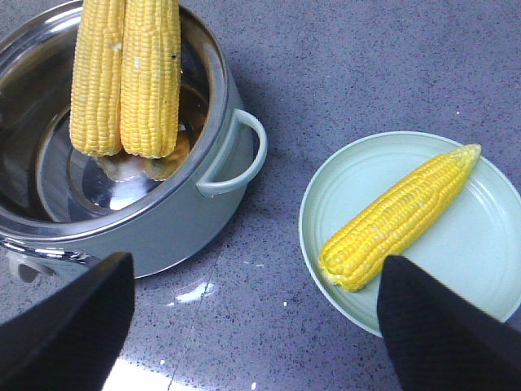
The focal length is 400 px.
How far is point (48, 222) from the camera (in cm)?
29.4
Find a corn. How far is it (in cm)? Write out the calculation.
Location: (402, 213)
Opposite edges: (329, 277), (478, 145)
Size in the image = √((478 − 329)² + (277 − 145)²) = 199 px
Real size ≈ 18.3 cm
Distance from the camera = focal length × real size / size in the image = 400 × 18.3 / 199 = 36.8 cm
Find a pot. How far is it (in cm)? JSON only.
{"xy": [75, 208], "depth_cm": 39.6}
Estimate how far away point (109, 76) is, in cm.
35.2
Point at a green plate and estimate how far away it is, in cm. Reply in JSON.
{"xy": [469, 250], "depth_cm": 36.4}
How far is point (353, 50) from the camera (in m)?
0.495
